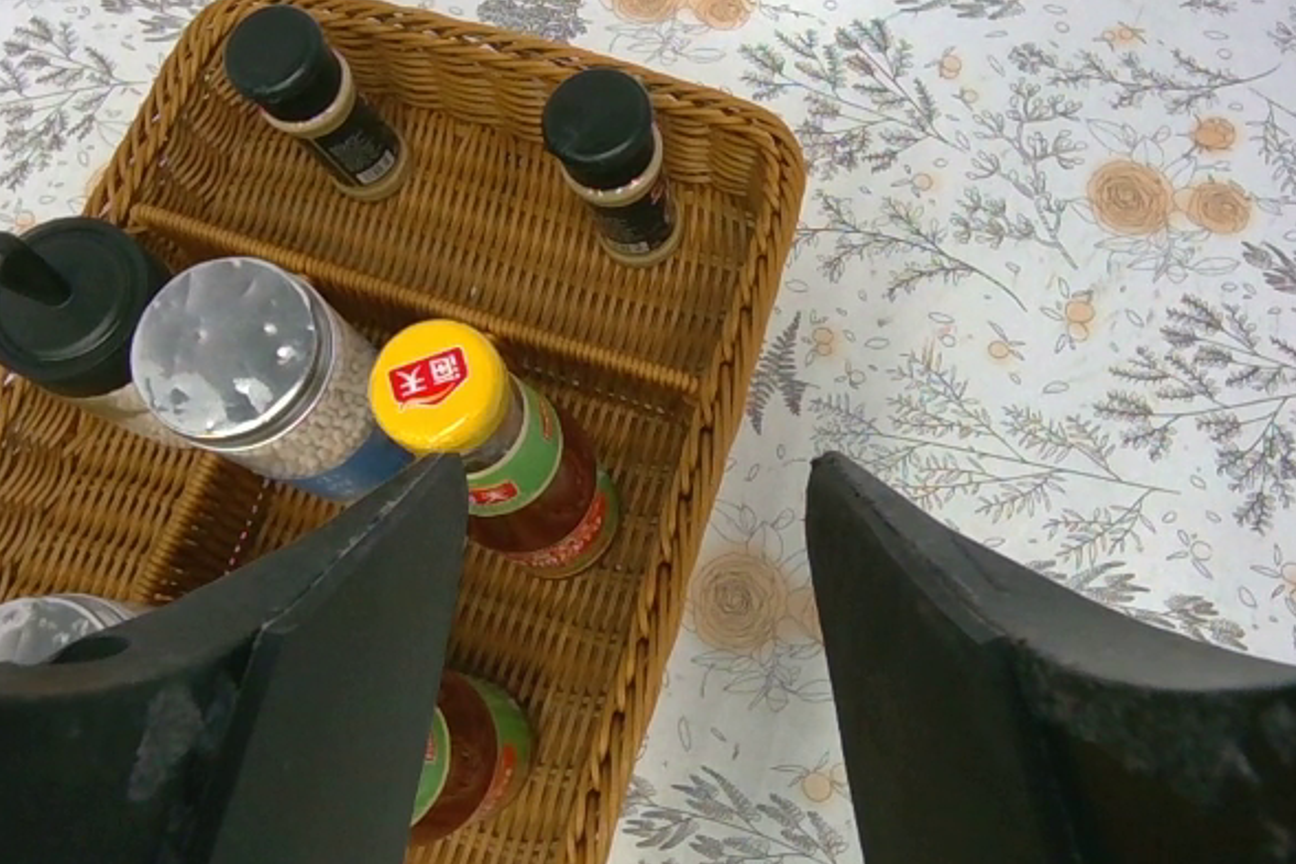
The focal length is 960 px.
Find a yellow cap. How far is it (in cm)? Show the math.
Position in the image: (443, 381)
Edges: (370, 385), (507, 385)
Size in pixels = 507 - 370 = 137 px
Actual size ≈ 3.3 cm
Distance = focal length · actual size / size in pixels = 960 · 3.3 / 137 = 23.1 cm
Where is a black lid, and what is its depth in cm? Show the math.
Position in the image: (73, 282)
Edges: (26, 379), (87, 219)
Size in pixels = √((87 - 26)² + (379 - 219)²) = 171 px
Actual size ≈ 6.1 cm
Distance = focal length · actual size / size in pixels = 960 · 6.1 / 171 = 34.2 cm
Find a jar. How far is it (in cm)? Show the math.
Position in the image: (247, 359)
Edges: (212, 449), (339, 322)
Size in pixels = √((339 - 212)² + (449 - 322)²) = 180 px
Actual size ≈ 5.1 cm
Distance = focal length · actual size / size in pixels = 960 · 5.1 / 180 = 27.2 cm
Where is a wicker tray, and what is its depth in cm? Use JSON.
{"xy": [60, 508], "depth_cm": 41.8}
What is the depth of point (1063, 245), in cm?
44.2
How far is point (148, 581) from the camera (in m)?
0.355
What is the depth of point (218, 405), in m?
0.273
